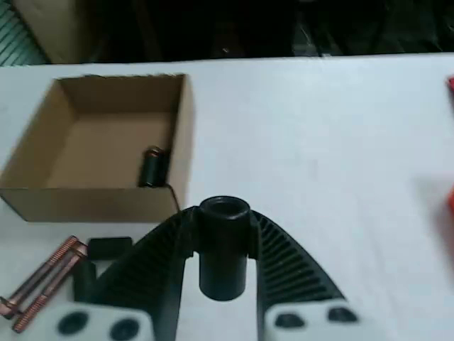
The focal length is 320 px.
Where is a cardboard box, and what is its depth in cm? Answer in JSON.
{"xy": [73, 167], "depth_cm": 34.6}
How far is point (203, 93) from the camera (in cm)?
38.0
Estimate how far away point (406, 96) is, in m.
0.36
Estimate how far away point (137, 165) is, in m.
0.34
